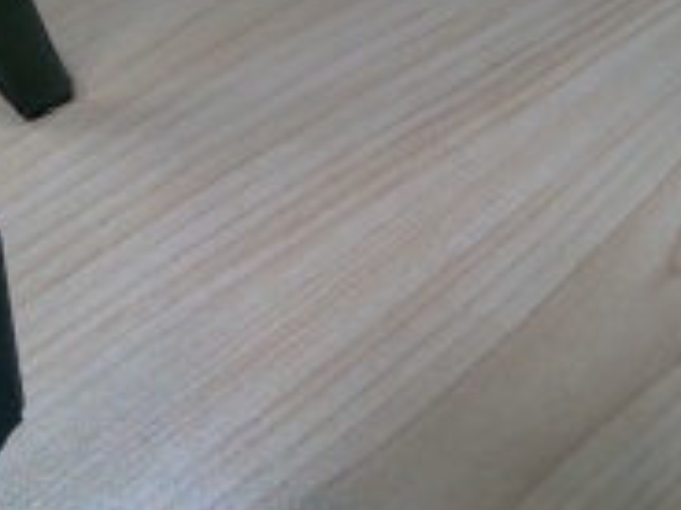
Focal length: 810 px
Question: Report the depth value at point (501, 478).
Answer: about 11.6 centimetres

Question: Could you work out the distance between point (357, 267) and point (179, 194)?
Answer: about 4.0 centimetres

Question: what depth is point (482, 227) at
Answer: about 14.3 centimetres

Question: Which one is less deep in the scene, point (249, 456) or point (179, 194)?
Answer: point (249, 456)

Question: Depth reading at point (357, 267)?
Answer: about 14.0 centimetres

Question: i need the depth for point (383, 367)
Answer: about 12.8 centimetres

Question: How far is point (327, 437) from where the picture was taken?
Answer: about 12.2 centimetres

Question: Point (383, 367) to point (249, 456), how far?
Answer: about 2.5 centimetres

